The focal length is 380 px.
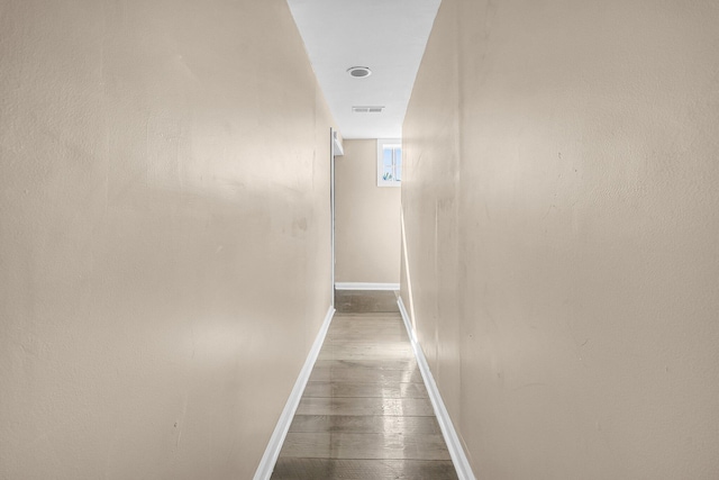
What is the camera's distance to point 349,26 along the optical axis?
2.59m

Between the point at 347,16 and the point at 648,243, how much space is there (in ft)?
7.88

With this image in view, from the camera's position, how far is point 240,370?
1427 mm

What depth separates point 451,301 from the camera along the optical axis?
201 cm

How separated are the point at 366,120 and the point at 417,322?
2.93 metres

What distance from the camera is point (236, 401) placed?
138 centimetres

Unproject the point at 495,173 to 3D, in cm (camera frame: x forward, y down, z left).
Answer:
(132, -23, -47)

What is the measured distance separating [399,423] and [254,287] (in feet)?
4.05

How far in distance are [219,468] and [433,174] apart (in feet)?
6.55

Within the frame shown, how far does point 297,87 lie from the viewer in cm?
253

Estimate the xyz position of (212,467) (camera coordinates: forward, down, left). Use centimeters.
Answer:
(118, 70, 45)

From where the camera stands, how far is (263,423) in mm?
1723

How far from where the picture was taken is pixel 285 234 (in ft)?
7.09

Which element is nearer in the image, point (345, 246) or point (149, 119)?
point (149, 119)

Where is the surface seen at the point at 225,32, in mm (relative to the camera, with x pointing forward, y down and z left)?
(1271, -688, 444)

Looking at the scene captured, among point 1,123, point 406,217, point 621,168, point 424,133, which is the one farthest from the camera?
point 406,217

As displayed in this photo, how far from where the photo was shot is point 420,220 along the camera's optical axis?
323 cm

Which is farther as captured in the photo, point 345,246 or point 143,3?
point 345,246

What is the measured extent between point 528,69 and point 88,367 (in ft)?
3.96

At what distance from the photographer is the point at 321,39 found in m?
2.77

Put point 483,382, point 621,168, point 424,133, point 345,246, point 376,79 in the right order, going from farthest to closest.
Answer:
point 345,246, point 376,79, point 424,133, point 483,382, point 621,168

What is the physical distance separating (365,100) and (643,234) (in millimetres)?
3973

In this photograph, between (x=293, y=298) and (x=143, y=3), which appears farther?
(x=293, y=298)
